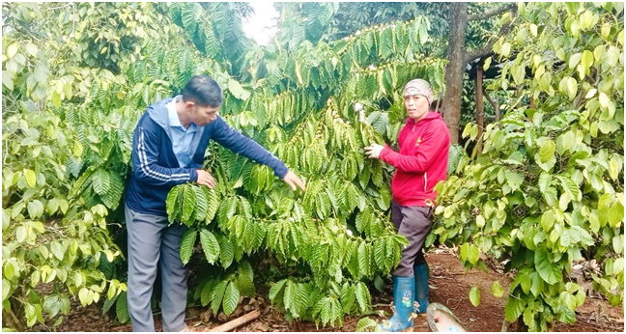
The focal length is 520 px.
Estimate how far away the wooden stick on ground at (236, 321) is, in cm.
298.2
